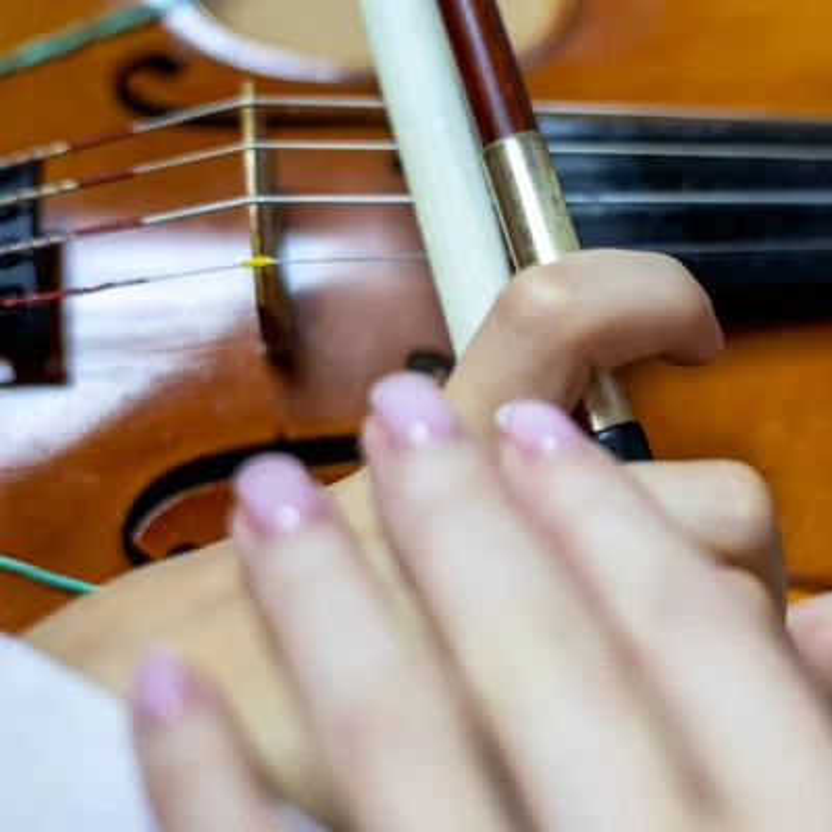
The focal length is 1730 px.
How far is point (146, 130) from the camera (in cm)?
30.2
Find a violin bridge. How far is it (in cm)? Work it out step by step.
Position in the image: (265, 240)
Edge pixels: (246, 82), (281, 365)
Size in pixels = √((281 − 246)² + (365 − 82)²) = 285 px
Real size ≈ 4.6 cm
Depth = focal length × real size ÷ size in pixels = 1730 × 4.6 ÷ 285 = 27.9 cm
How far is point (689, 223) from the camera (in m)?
0.309
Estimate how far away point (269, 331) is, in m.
0.275
